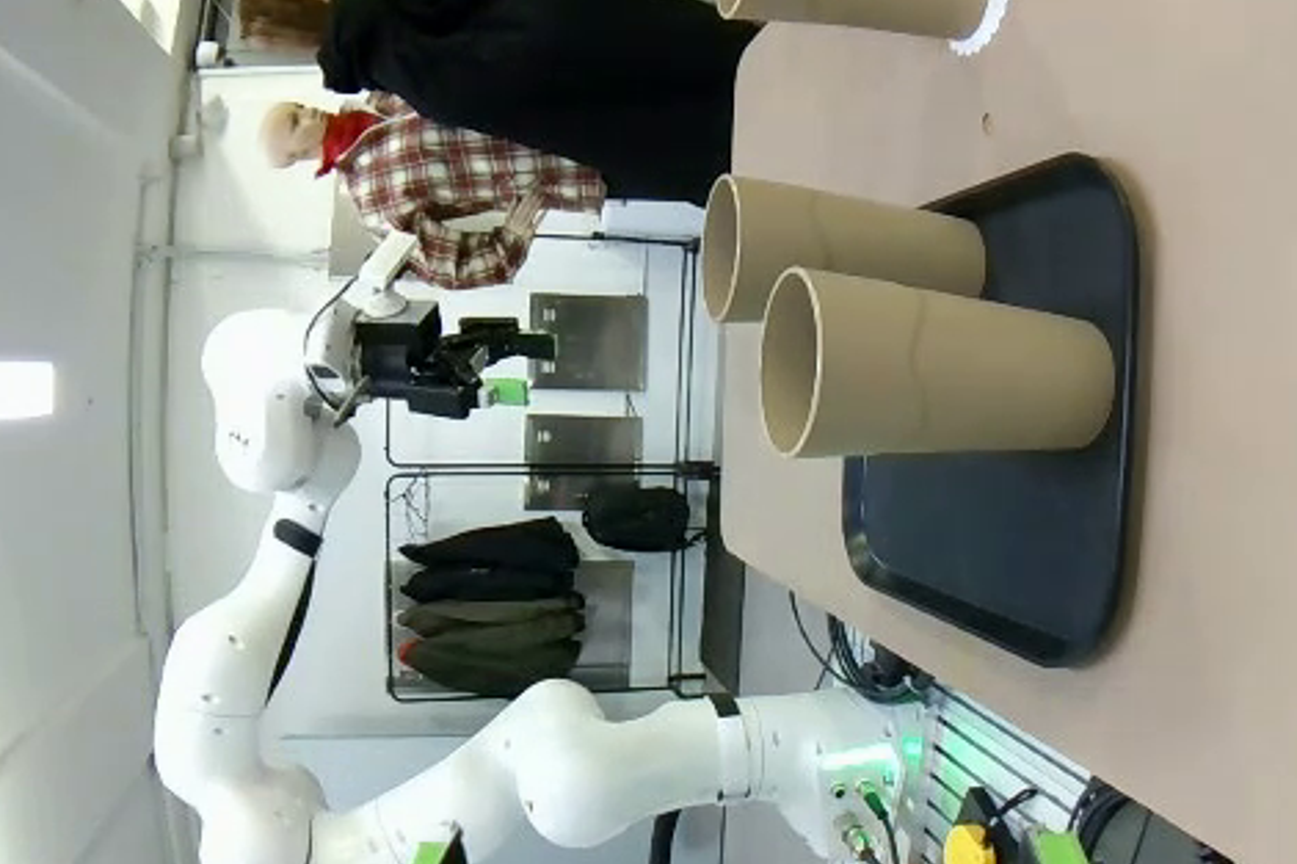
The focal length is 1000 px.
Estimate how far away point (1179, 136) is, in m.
0.390
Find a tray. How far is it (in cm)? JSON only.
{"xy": [1000, 542], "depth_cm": 56.4}
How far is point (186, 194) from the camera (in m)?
3.826
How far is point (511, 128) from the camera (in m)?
1.781
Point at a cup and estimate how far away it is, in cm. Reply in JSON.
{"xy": [876, 368], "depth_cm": 40.7}
